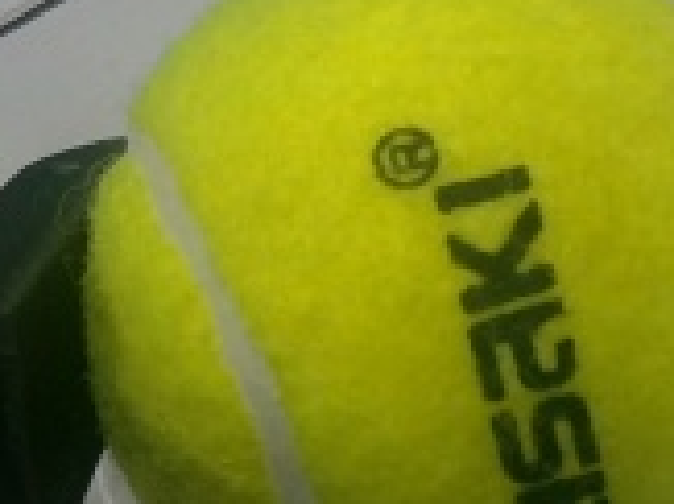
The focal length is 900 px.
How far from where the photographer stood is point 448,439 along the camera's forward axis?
5.0 centimetres

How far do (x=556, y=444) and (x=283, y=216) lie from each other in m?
0.02

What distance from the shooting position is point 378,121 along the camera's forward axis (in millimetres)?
51

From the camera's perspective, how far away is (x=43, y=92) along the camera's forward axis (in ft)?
0.90

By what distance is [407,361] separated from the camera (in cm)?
5.0

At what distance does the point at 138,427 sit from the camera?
0.204ft

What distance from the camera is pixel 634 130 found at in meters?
0.05

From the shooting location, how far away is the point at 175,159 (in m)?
0.06

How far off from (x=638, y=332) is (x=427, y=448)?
0.53 inches

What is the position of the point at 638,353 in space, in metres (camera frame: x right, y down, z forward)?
(0.017, 0.006, 0.050)

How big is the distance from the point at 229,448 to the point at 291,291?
0.44 inches

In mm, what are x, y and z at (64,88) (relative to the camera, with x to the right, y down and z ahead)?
(-84, -50, 278)

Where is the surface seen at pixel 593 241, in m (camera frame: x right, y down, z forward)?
(0.014, -0.001, 0.049)

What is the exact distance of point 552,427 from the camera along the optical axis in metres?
0.05

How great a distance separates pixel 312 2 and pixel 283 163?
12mm

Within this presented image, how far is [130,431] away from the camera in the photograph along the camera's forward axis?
0.210 feet
